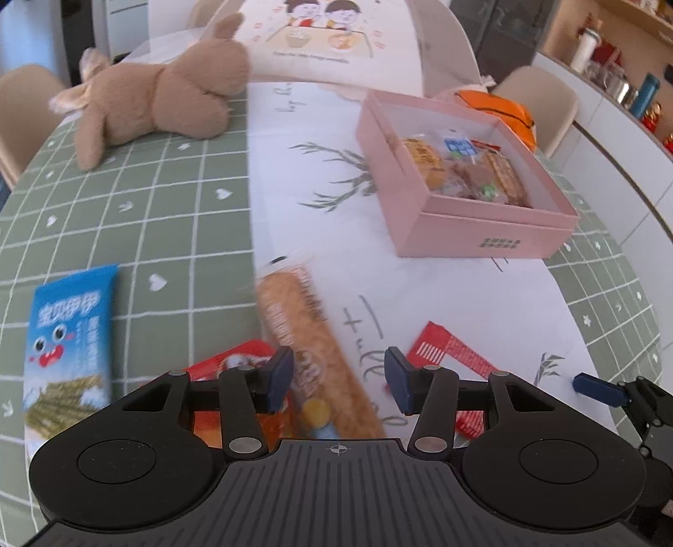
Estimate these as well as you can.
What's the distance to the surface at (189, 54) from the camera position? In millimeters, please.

260mm

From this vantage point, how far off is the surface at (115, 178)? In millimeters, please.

271mm

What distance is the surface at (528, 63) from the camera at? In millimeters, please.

1028mm

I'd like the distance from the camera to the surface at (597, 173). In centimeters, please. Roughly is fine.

84cm

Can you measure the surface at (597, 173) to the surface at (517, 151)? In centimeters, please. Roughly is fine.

94cm

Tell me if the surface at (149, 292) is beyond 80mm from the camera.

yes

